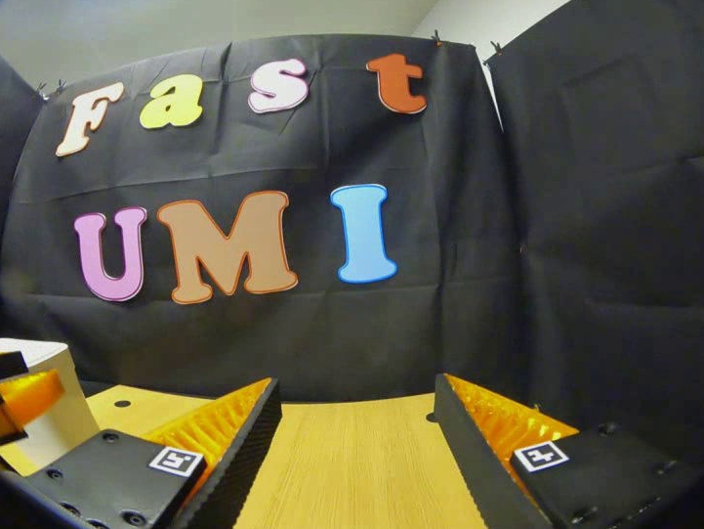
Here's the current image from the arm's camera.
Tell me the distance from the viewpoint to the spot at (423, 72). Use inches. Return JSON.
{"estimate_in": 37.0}
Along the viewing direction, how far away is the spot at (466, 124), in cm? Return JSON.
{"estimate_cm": 90.1}
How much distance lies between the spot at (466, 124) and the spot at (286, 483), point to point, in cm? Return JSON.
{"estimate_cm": 114.9}
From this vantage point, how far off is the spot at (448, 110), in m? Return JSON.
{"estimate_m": 0.893}
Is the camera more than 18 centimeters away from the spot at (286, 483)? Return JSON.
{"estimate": true}
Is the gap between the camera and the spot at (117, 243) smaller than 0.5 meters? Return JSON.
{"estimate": false}
